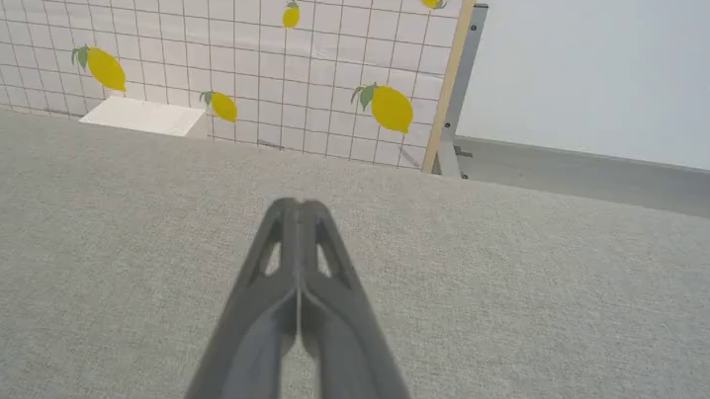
Input: Say which is more distant from the camera: the spot at (623,300) or the spot at (488,134).
Output: It would be the spot at (488,134).
Input: what is the distance from camera to the spot at (674,183) minus the distance to the spot at (133,4)
Answer in centimetres.
Output: 28.6 cm behind.
Input: Please tell me the depth of the spot at (93,340) as seen from the camera. Answer in centimetres.
Output: Maybe 23.2 cm.
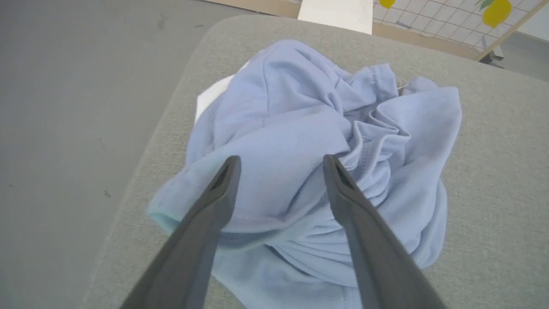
Input: Say which is more distant from the camera: the spot at (453,184) or the spot at (214,283).
Output: It would be the spot at (453,184).
Input: what is the distance from camera to the spot at (120,126) minus the distance to the spot at (402,203)
Answer in centimetres.
Output: 44.0 cm behind.
Input: Please tell me the depth of the spot at (137,194) as seen from the camera. Answer in centimetres.
Output: Maybe 18.8 cm.
